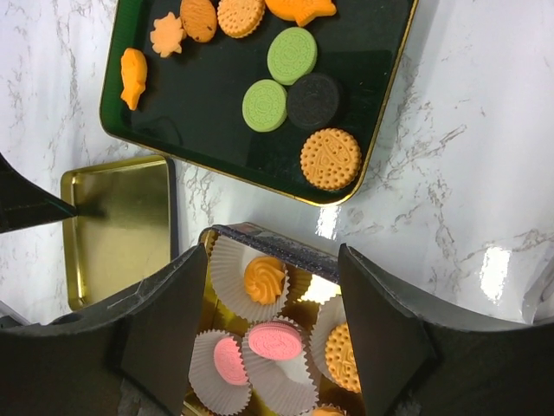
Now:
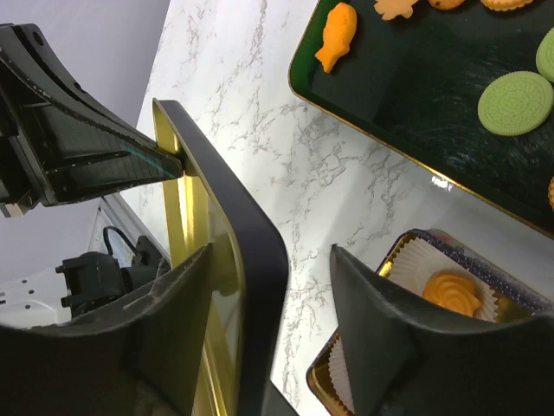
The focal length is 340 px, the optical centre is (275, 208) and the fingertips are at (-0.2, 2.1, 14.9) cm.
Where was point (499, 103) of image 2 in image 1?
[255, 107]
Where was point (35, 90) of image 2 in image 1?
out of view
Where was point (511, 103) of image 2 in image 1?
[262, 106]
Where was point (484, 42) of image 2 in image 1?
[236, 62]
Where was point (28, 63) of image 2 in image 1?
out of view
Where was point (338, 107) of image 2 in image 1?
[150, 138]
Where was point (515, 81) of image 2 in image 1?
[259, 88]
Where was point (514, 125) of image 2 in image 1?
[268, 122]
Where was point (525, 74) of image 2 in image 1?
[264, 81]
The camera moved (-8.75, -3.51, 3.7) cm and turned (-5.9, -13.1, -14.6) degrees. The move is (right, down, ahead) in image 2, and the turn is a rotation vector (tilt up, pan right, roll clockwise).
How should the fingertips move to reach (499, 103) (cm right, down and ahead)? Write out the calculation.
Same point in image 1: (255, 107)
Lens distortion: small
Without the rotation = (255, 107) rotated by (5.9, 13.1, 14.6) degrees = (366, 73)
Parallax in x = 366 − 499 = -133 px
Pixels from centre = 366 − 275 = 91 px
Depth = (focal length × move right − pixels from centre × move ahead) ÷ parallax = (340 × (-8.75) − 91 × 3.7) ÷ (-133) = (-2975 − 336.7) ÷ (-133) = -3311.7 ÷ (-133) = 24.9 cm
Right of the camera ≈ 16.6 cm
Down from the camera ≈ -7.9 cm
Offset = (right, down, depth) − fingertips = (16.6, -7.9, 24.9) − (-0.2, 2.1, 14.9) = (16.8, -10.0, 10.0) cm
Is that point where the fingertips would close? no
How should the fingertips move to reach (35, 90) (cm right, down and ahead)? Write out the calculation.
Same point in image 1: out of view, so can't triangulate
Depth ≈ 17.9 cm
Right of the camera ≈ -12.9 cm
Down from the camera ≈ -6.3 cm
Offset = (right, down, depth) − fingertips = (-12.9, -6.3, 17.9) − (-0.2, 2.1, 14.9) = (-12.7, -8.4, 3.0) cm
Is that point where the fingertips would close? no
